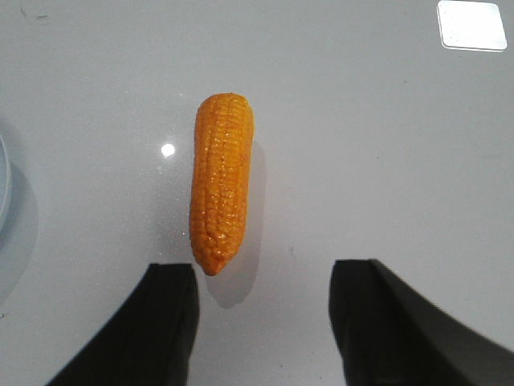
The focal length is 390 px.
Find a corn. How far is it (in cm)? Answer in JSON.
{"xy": [223, 130], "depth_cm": 28.0}
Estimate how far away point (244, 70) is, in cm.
36.1
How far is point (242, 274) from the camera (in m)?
0.280
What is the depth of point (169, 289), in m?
0.096
